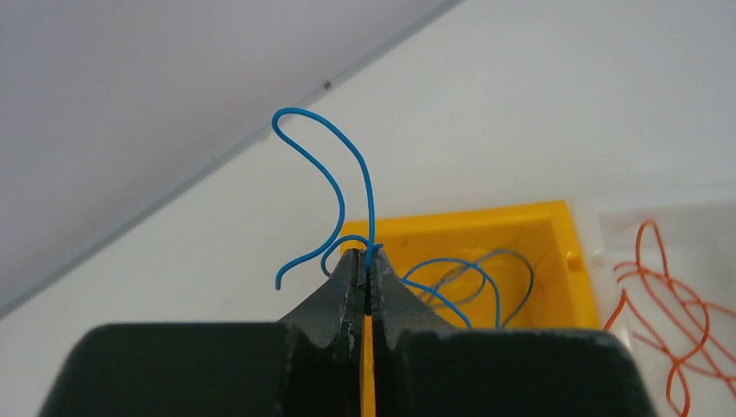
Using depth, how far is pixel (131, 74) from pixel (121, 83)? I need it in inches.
approx 0.4 inches
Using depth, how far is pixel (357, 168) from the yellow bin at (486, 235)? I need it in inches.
approx 5.7 inches
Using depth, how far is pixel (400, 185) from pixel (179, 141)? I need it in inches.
approx 7.6 inches
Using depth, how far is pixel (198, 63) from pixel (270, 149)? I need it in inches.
approx 3.5 inches
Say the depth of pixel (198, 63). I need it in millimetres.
Maybe 286 millimetres.
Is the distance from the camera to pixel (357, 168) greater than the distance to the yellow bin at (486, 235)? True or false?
true
